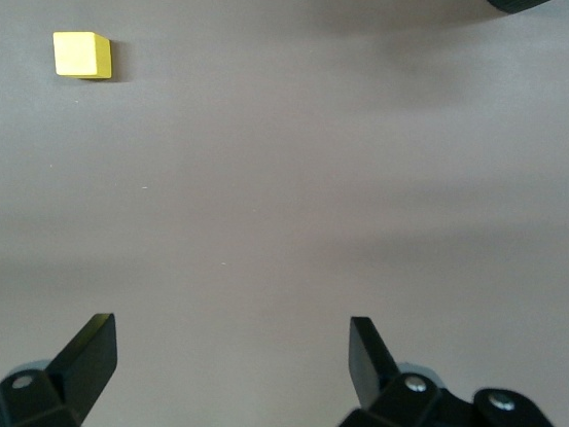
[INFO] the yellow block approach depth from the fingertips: 32.7 cm.
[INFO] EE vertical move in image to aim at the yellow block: Up.
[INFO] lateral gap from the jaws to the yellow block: Left 19.9 cm.
